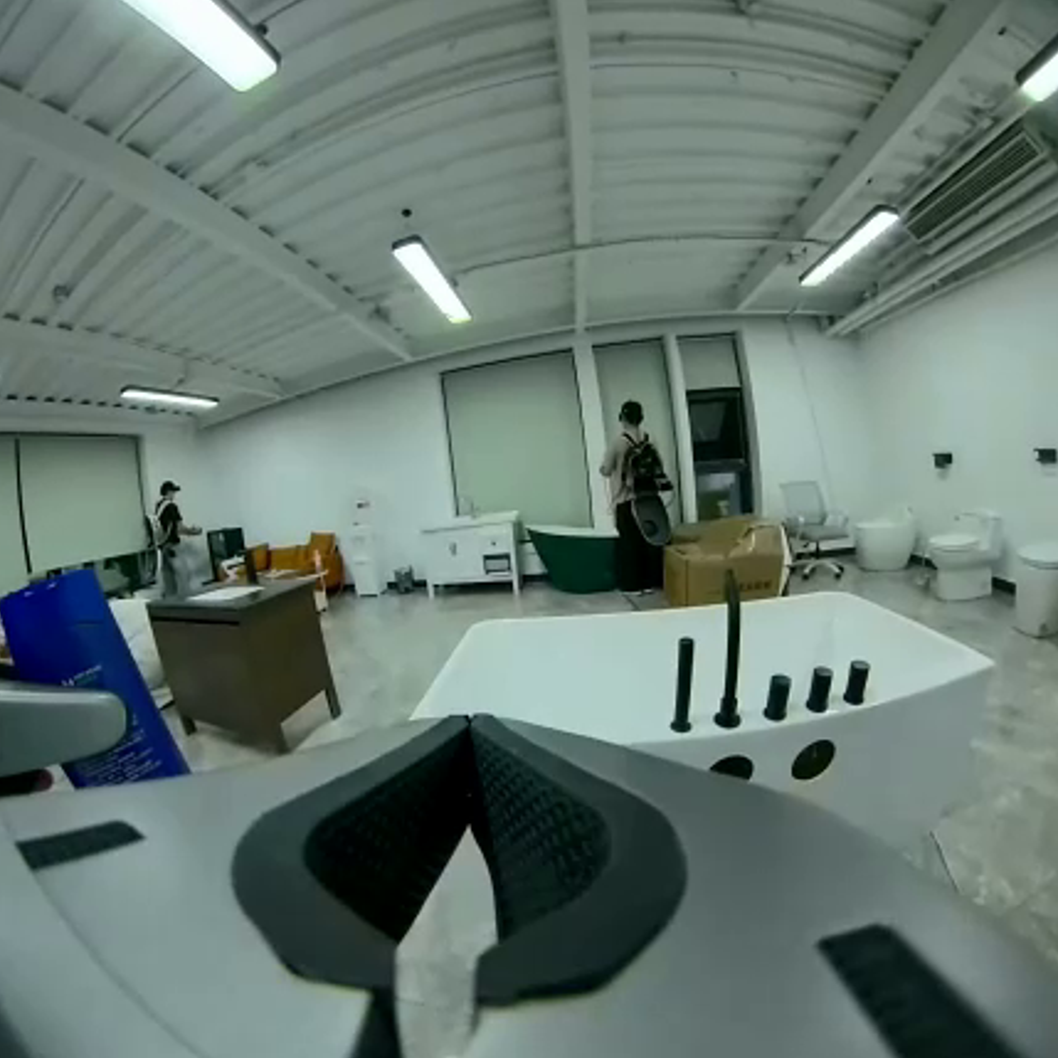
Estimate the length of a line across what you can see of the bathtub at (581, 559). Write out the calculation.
Actual span ≈ 63.8 cm
Edge pixels: (543, 559), (612, 559)
Apparent span = 612 - 543 = 69 px
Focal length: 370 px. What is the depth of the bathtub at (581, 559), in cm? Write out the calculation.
Depth = focal length · actual span / apparent span = 370 · 63.8 / 69 = 342.1 cm
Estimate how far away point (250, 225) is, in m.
1.619
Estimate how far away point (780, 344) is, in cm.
312.3
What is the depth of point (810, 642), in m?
0.830
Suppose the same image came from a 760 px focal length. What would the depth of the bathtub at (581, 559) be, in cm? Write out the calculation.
Depth = focal length · actual span / apparent span = 760 · 63.8 / 69 = 702.7 cm
